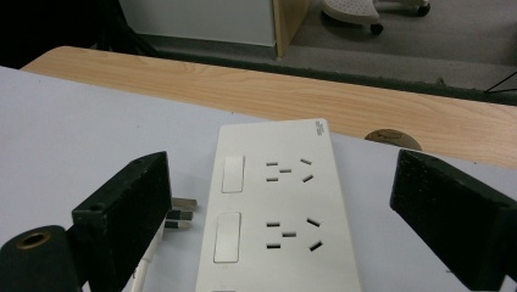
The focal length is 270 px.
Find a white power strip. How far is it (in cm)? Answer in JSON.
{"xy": [277, 219], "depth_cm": 15.8}
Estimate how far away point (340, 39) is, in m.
1.513
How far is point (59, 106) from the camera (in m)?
0.305
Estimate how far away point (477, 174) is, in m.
0.188
